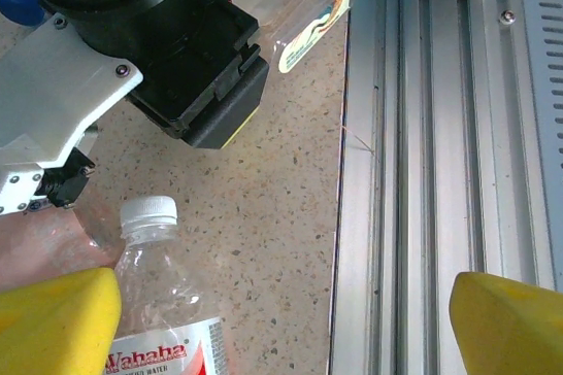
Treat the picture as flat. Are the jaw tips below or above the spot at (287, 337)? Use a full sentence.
The jaw tips appear above the spot at (287, 337) in the picture.
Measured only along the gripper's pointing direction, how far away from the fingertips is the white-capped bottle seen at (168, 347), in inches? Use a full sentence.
The forward offset of the white-capped bottle seen at (168, 347) from the gripper's fingertips along the gripper's pointing direction is 2.1 inches.
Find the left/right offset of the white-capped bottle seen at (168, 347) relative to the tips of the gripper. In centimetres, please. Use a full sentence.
The lateral shift required before the jaws line up with the white-capped bottle seen at (168, 347) is 5.3 centimetres to the left.
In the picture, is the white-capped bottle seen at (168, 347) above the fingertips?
No.
